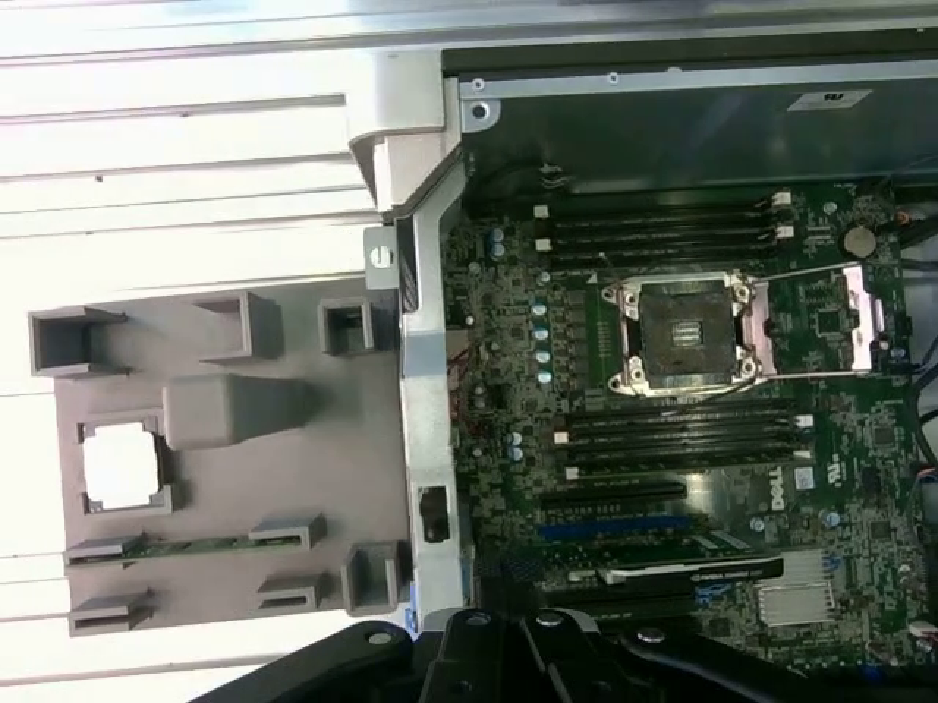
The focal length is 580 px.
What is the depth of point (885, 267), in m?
0.37
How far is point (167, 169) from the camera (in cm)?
37.9
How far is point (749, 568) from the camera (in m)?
0.29
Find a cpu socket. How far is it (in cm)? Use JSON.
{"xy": [692, 325], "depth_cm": 35.9}
